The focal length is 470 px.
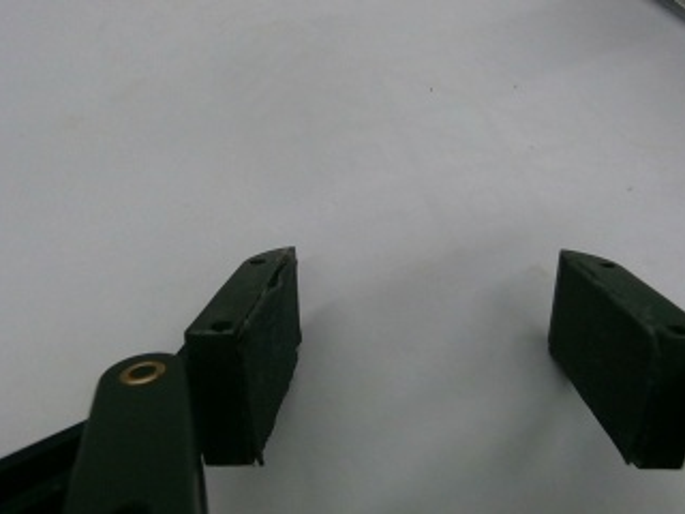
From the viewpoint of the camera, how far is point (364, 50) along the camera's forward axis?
0.16 m

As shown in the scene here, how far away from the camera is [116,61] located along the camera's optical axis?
165 millimetres

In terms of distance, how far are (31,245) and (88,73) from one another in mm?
68

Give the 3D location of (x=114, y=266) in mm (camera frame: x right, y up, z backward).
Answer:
(-58, -2, -123)

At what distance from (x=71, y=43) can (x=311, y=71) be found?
0.09m

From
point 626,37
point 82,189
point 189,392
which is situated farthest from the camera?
point 626,37

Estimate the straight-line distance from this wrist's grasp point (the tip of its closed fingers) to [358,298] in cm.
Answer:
1.5

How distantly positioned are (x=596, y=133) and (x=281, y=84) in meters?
0.10

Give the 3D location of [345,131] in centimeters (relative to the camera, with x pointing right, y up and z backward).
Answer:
(0.1, 3.8, -14.2)

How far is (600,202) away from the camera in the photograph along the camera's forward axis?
12.2 centimetres

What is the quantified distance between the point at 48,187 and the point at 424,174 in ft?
0.35

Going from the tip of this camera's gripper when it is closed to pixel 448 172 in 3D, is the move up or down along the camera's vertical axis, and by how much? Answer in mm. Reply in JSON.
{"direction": "up", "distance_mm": 32}

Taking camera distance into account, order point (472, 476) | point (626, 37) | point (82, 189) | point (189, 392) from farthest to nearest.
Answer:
point (626, 37) > point (82, 189) > point (472, 476) > point (189, 392)

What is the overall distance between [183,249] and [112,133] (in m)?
0.05

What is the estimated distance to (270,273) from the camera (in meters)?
0.09

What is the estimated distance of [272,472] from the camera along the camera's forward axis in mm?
96

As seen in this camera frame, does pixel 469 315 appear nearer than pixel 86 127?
Yes

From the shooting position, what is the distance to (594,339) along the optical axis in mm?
75

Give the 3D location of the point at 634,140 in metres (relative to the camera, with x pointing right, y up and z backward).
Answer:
(0.088, 0.035, -0.133)

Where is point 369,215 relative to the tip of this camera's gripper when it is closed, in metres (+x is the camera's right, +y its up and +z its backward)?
(-0.012, 0.019, -0.013)

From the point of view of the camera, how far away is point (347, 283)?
0.12 metres

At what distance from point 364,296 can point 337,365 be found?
1.8 centimetres

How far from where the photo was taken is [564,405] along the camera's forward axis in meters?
0.10

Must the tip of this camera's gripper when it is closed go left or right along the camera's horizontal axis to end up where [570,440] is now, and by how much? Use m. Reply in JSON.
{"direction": "right", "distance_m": 0.029}

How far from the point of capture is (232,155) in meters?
0.14

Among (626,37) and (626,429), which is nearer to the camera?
(626,429)

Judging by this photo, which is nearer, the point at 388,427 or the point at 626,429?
the point at 626,429
